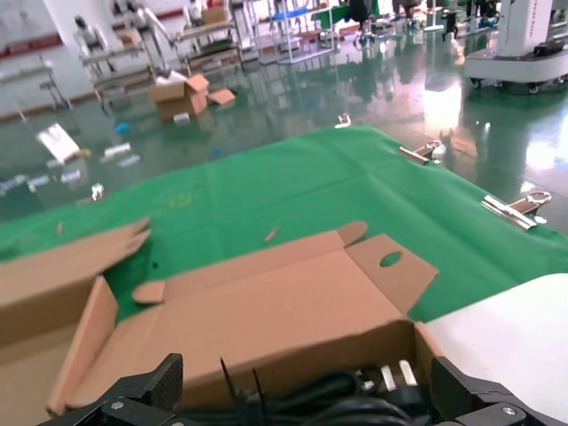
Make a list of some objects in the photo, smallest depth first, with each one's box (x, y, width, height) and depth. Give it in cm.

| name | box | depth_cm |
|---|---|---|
| black power cable | [180, 367, 248, 59] | 24.1 |
| brown cardboard box | [49, 222, 391, 192] | 31.6 |
| brown cardboard box | [0, 219, 149, 207] | 40.5 |
| metal binder clip | [481, 192, 71, 39] | 43.1 |
| green tablecloth | [0, 126, 568, 194] | 60.0 |
| metal binder clip | [399, 140, 44, 25] | 61.2 |
| white mobile robot base | [464, 0, 104, 94] | 257.4 |
| brown cardboard box | [149, 75, 60, 46] | 405.3 |
| brown cardboard box | [119, 33, 16, 14] | 574.1 |
| brown cardboard box | [202, 6, 25, 19] | 590.2 |

